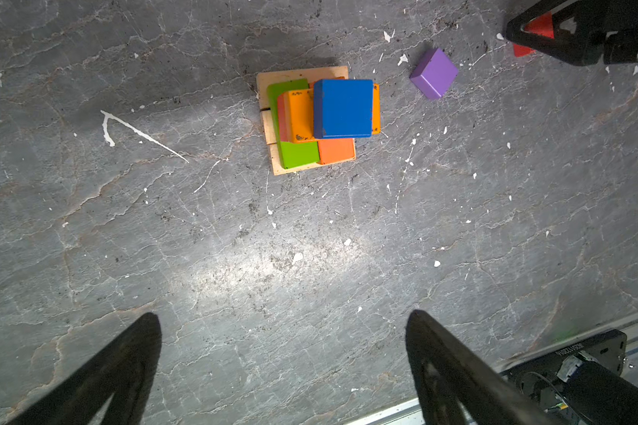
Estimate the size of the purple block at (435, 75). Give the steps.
Actual size ≈ 3.6 cm
Endpoints: (419, 59), (449, 88)
Apparent size = sqrt((449 - 419)^2 + (88 - 59)^2) = 42 px
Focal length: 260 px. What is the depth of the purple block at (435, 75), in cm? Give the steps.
Distance = focal length * actual size / apparent size = 260 * 3.6 / 42 = 22.3 cm
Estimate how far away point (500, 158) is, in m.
0.282
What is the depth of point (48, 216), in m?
0.196
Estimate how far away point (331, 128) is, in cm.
14.1
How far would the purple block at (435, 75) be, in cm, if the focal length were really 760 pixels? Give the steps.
Distance = focal length * actual size / apparent size = 760 * 3.6 / 42 = 65.1 cm
